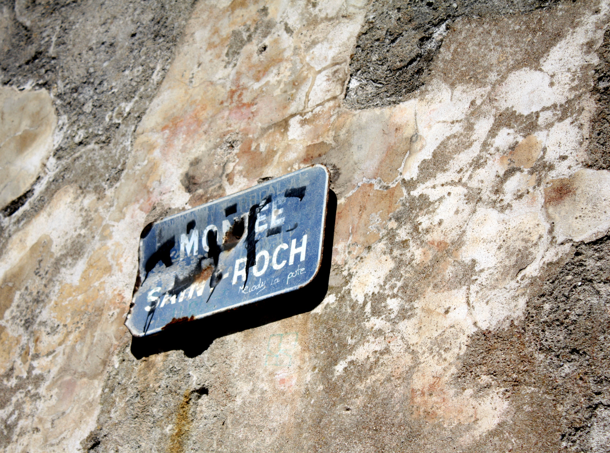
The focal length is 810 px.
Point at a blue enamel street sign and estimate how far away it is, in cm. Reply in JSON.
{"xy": [231, 251], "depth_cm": 176.2}
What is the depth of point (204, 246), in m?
1.818
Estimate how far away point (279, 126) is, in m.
1.890
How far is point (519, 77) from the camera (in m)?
1.579
